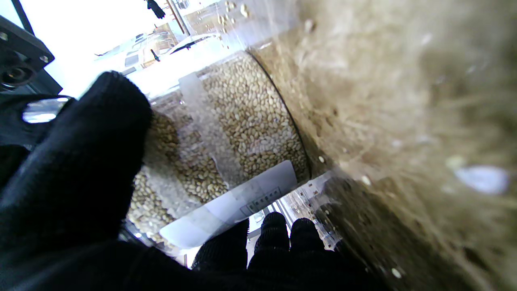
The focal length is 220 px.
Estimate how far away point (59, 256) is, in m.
0.045
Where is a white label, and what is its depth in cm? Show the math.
Location: (242, 198)
Edges: (169, 242), (294, 173)
Size in the image = sqrt((294 - 169)**2 + (242 - 173)**2) = 143 px
Actual size ~ 5.8 cm
Distance from the camera = focal length * actual size / size in the image = 220 * 5.8 / 143 = 8.9 cm
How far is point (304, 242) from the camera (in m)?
0.113
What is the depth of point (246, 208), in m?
0.093
